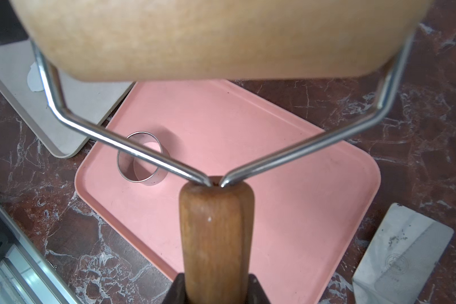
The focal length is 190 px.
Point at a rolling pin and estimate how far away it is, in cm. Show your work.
Pixel: (214, 39)
Edges: (34, 40), (403, 40)
Span in pixels = 403 - 34 = 369 px
Actual span ≈ 8.8 cm
Distance = focal length · actual span / span in pixels = 190 · 8.8 / 369 = 4.5 cm
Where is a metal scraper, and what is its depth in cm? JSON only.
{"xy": [400, 259], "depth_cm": 22.2}
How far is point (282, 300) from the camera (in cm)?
23.9
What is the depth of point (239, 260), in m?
0.070
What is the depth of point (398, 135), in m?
0.254
